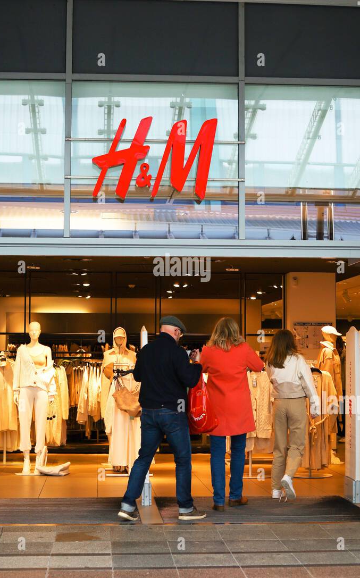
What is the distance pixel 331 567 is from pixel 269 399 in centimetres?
374

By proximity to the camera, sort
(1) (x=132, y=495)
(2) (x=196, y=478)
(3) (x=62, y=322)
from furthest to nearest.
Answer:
(3) (x=62, y=322) → (2) (x=196, y=478) → (1) (x=132, y=495)

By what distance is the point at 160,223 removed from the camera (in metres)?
7.04

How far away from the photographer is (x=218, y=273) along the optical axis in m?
12.0

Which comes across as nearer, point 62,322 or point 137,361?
point 137,361

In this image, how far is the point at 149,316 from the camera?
474 inches

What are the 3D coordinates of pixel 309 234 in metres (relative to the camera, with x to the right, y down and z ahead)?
(1.23, -0.52, 7.17)

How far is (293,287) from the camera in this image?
1200cm

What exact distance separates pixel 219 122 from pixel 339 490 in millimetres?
4188

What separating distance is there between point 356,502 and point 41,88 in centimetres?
504

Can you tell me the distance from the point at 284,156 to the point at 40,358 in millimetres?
3985

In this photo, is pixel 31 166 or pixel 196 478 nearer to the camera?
pixel 31 166

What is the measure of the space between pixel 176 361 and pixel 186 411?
1.63 feet

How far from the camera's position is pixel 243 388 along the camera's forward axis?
23.0 ft

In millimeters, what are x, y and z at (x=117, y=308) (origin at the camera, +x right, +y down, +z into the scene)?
(-993, 306, 12001)

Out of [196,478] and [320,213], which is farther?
[196,478]

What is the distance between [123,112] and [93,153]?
487 millimetres

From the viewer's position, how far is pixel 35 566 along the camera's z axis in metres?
5.26

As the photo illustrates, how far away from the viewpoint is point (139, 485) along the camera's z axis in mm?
6544

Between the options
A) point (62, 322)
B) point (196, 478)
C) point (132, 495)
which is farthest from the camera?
point (62, 322)

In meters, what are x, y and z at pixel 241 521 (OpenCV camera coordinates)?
(0.54, 2.05, 6.60)

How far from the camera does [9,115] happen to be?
23.0 feet

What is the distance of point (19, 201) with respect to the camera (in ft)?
22.8
